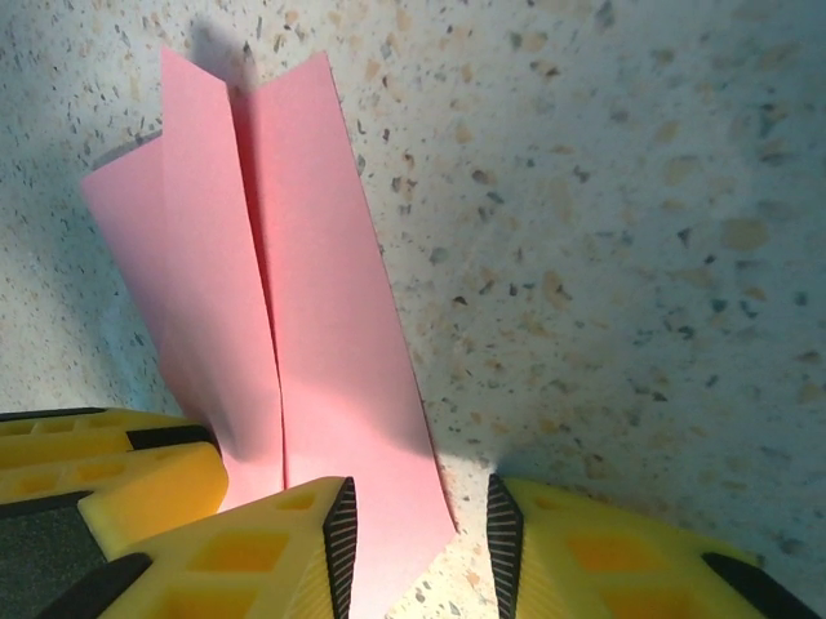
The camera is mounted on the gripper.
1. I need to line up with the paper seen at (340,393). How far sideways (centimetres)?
It comes to 1.8 centimetres to the left.
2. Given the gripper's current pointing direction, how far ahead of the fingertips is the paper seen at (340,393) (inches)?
Roughly 0.9 inches ahead of the tips.
